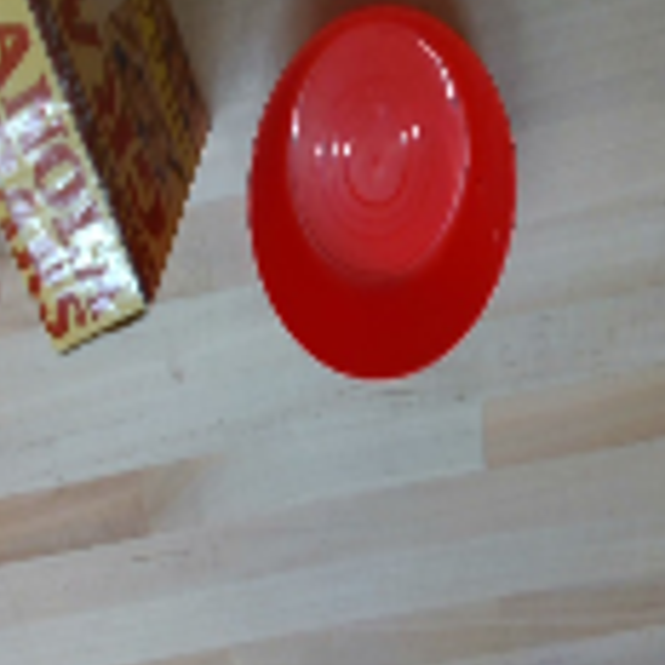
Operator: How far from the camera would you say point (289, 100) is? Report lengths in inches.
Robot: approx. 12.4 inches
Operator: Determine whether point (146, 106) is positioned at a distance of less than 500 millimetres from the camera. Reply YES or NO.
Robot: YES
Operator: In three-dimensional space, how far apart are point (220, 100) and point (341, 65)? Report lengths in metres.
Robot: approx. 0.057 metres
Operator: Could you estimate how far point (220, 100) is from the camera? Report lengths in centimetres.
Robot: approx. 32.5 centimetres
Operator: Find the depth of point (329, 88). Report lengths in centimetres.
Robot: approx. 32.1 centimetres
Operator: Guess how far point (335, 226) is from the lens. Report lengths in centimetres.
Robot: approx. 34.2 centimetres
